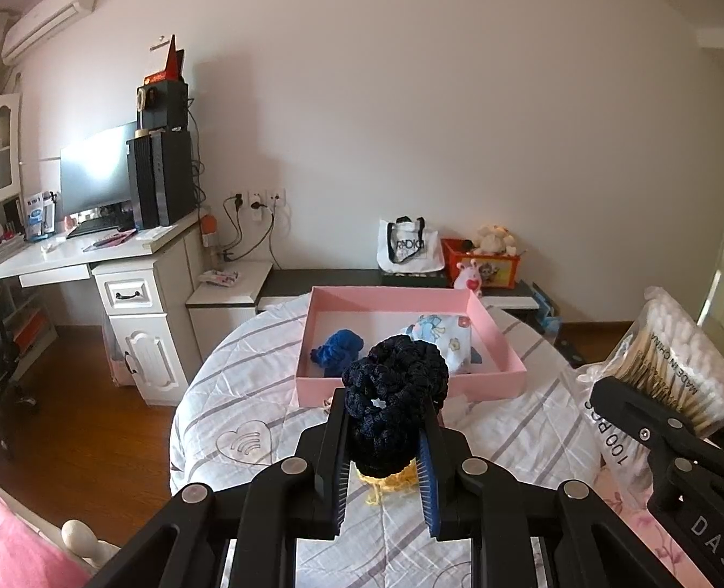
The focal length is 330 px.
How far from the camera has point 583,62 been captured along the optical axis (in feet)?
3.96

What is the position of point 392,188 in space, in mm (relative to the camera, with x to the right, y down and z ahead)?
(137, -489, 1506)

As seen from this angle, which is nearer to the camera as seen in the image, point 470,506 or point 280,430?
point 470,506

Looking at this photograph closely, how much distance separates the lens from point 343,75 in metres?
1.26

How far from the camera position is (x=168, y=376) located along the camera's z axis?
4.018ft

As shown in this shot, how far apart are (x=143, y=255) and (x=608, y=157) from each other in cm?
231.8

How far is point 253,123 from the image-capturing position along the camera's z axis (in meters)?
1.32

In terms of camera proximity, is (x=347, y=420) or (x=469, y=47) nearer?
(x=347, y=420)

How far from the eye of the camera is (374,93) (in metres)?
1.31

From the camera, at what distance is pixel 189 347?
1277 mm

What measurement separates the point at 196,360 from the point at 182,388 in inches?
5.58

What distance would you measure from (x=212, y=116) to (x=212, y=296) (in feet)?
2.71

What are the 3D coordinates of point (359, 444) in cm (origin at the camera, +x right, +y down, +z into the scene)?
(-0.1, 4.5, 9.5)

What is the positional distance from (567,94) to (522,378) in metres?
1.72

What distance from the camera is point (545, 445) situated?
12.96 inches

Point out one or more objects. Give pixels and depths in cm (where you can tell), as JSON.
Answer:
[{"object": "patterned white sock", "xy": [443, 333], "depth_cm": 42.0}, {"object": "low cabinet", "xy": [357, 285]}, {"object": "round table", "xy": [249, 414], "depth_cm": 37.8}, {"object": "white desk", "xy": [108, 274], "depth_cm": 98.2}, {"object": "dark navy knitted scrunchie", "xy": [395, 398], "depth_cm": 9.8}, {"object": "pink tray", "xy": [459, 387], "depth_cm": 40.2}]

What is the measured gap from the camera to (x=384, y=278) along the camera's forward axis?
150.5 cm

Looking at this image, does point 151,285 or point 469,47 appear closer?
point 151,285
